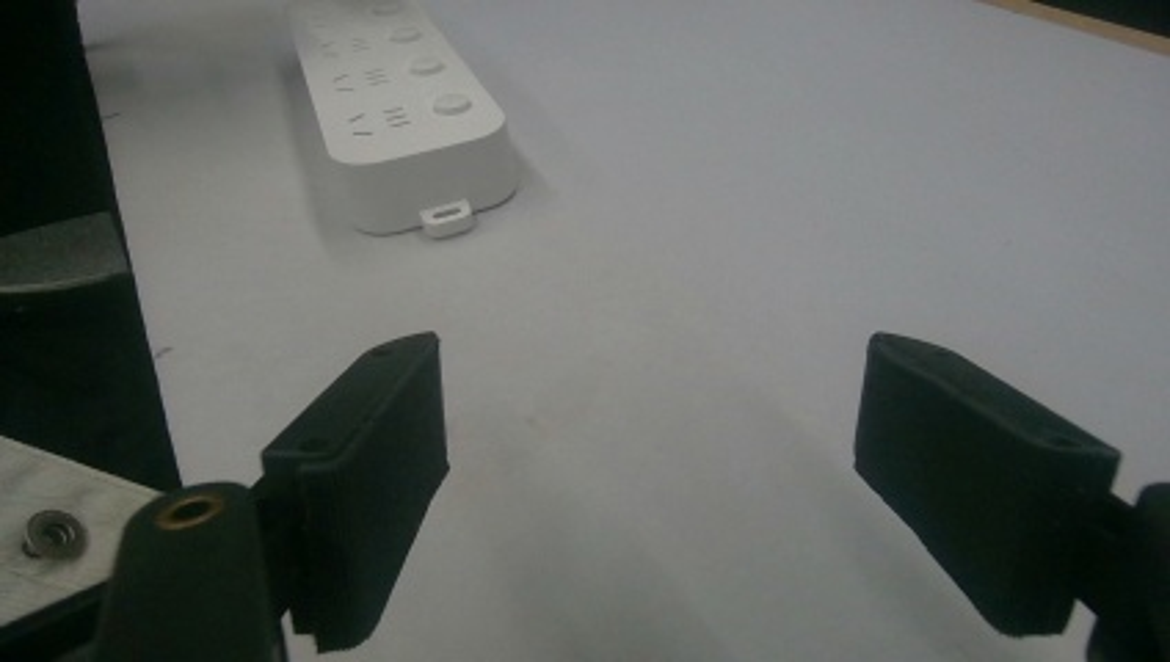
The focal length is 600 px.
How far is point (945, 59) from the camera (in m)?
0.341
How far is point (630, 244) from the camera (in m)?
0.225
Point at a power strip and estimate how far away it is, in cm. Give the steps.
Pixel: (412, 125)
Edges: (320, 128), (488, 95)
Span in pixels = √((488 - 320)² + (128 - 95)²) = 171 px
Physical span ≈ 6.6 cm
Depth = focal length × physical span / span in pixels = 600 × 6.6 / 171 = 23.2 cm
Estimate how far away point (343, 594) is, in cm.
6.7
